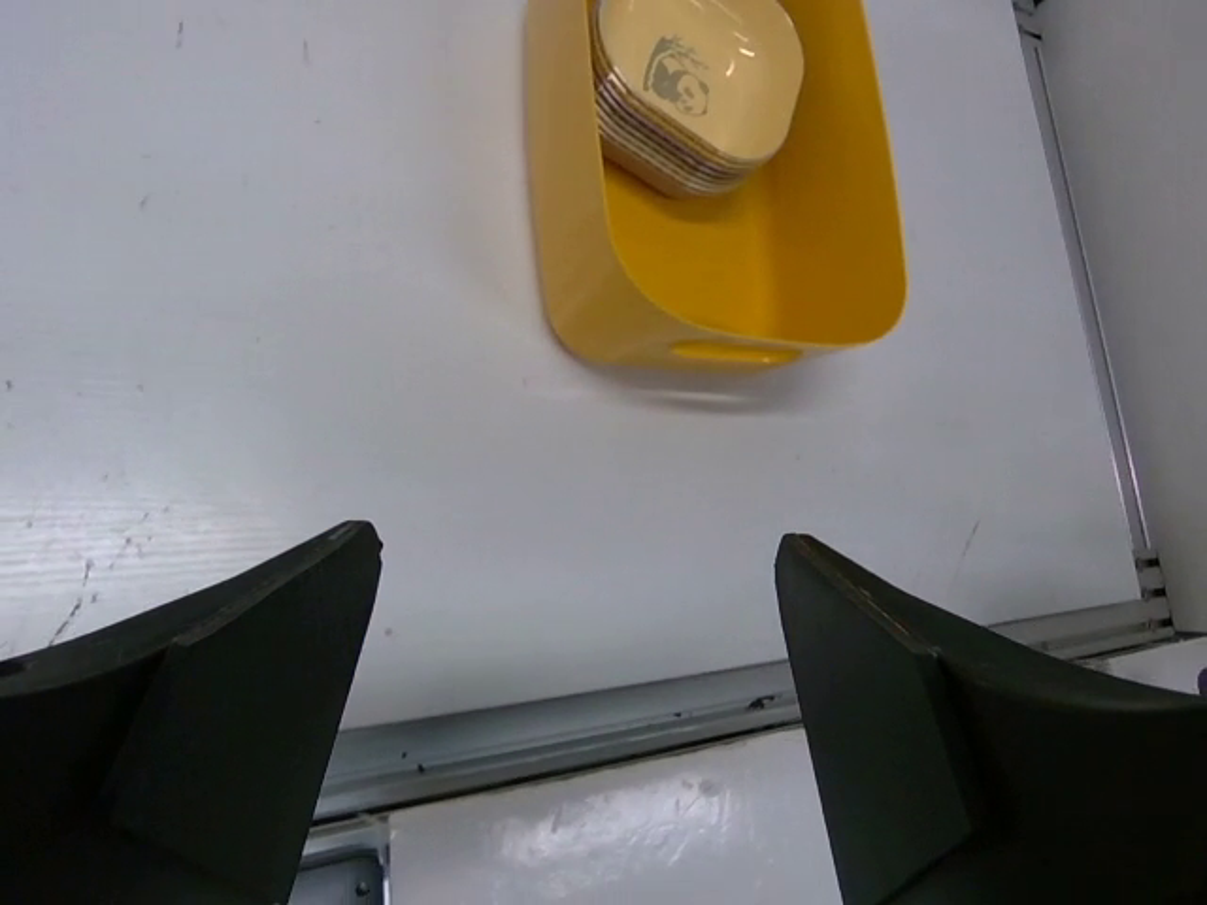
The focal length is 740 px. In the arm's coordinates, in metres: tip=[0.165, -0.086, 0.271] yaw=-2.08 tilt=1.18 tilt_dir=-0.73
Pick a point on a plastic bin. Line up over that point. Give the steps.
Plastic bin: at (777, 272)
Where the gripper would land: (357, 601)
Error right in the image: about 0.272 m
Error up in the image: about 0.243 m
Image right, in the arm's axes = (cos(yaw), sin(yaw)) = (cos(-2.08), sin(-2.08)) = (-0.487, -0.873)
Image up, in the arm's axes = (-sin(yaw), cos(yaw)) = (0.873, -0.487)
Move = error right * image right + error up * image up = 0.272 * (-0.487, -0.873) + 0.243 * (0.873, -0.487) = (0.080, -0.356) m
New position = tip + move = (0.165, -0.086) + (0.080, -0.356) = (0.245, -0.442) m
Length of the move = sqrt(0.080^2 + (-0.356)^2) = 0.365 m
Lined up before the move (within 0.02 m)? 0.365 >= 0.02, so no
